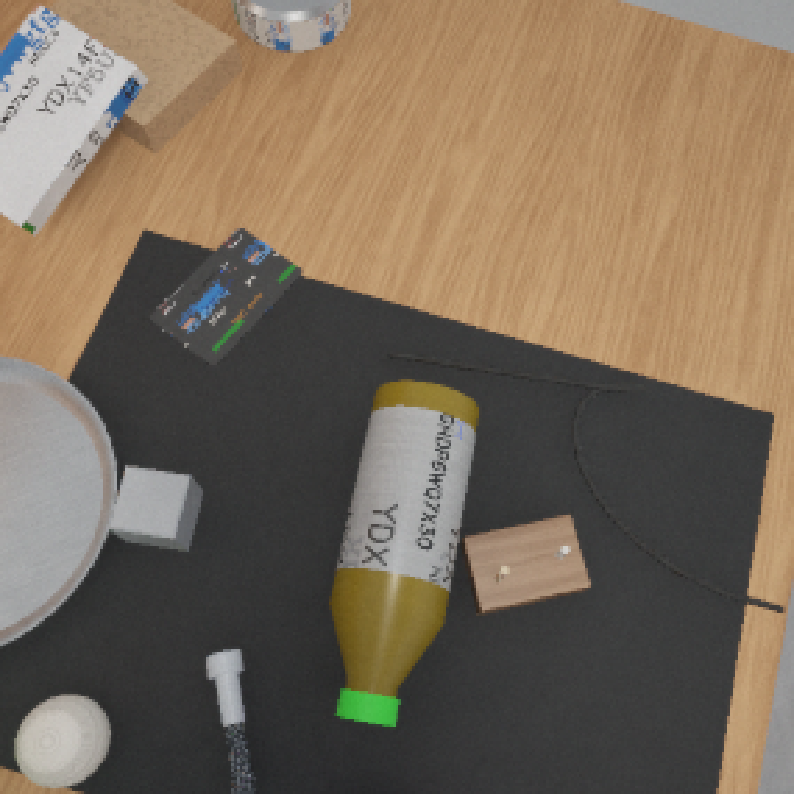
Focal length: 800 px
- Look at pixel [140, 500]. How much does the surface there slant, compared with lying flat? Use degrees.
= 0
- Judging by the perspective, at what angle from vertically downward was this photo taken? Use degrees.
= 22
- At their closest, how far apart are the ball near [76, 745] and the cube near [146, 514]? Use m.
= 0.083
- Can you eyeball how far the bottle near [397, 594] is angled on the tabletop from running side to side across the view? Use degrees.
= 79
